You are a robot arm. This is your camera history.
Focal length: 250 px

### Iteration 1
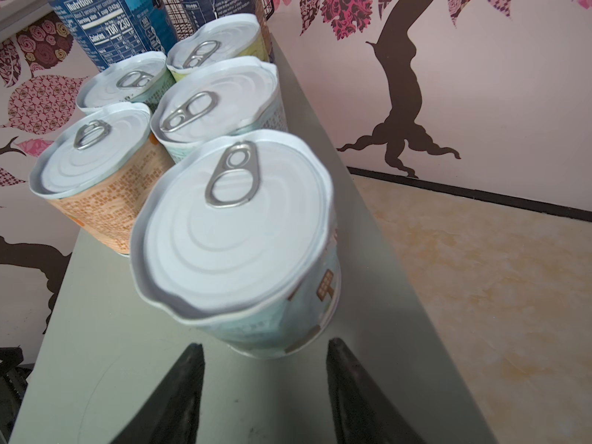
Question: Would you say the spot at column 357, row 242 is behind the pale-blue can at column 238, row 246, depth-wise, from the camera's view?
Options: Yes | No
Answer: Yes

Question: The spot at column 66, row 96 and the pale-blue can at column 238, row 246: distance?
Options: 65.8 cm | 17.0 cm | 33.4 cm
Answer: 65.8 cm

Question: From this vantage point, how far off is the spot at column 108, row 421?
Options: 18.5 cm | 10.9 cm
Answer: 10.9 cm


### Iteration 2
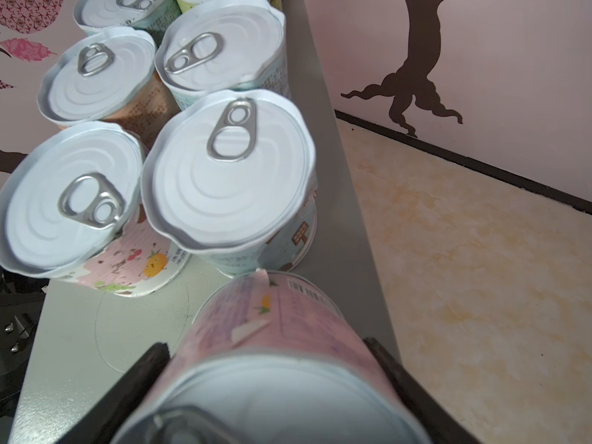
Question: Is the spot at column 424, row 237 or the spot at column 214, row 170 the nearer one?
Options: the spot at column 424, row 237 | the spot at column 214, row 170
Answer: the spot at column 214, row 170

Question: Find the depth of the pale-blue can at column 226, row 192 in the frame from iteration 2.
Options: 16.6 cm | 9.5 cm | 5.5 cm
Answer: 9.5 cm

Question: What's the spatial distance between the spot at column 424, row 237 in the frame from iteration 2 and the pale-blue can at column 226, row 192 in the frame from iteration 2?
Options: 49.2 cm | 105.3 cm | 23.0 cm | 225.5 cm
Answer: 49.2 cm

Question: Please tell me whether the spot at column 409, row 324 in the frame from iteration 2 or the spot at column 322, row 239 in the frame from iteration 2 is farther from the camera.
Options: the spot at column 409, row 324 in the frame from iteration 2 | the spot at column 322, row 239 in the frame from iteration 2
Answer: the spot at column 409, row 324 in the frame from iteration 2

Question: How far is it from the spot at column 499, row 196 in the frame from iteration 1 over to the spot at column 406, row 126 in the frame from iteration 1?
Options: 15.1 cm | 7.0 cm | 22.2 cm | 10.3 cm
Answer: 22.2 cm

